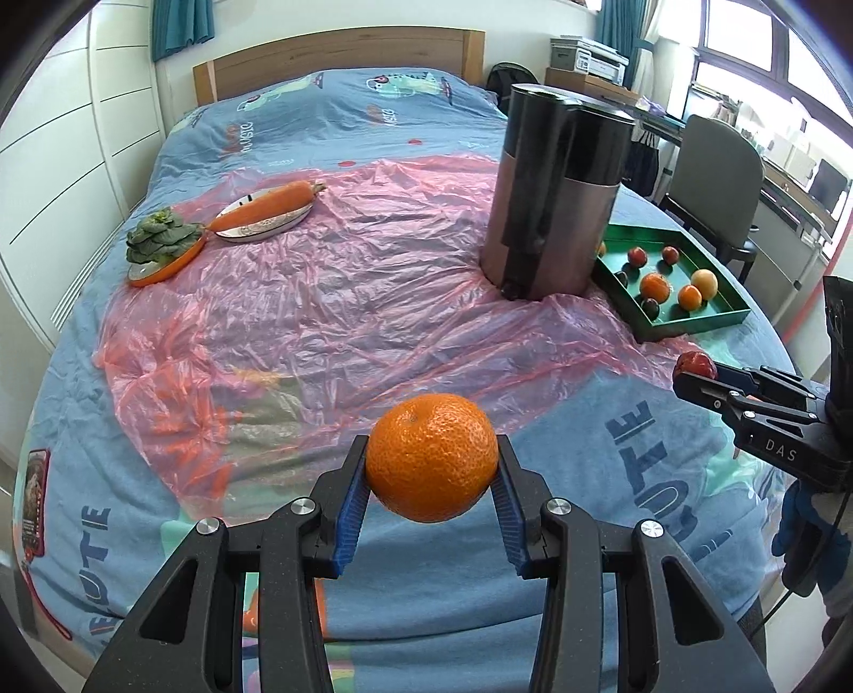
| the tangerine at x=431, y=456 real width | 4.1 cm |
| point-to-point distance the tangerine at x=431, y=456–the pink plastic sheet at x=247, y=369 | 26.5 cm |
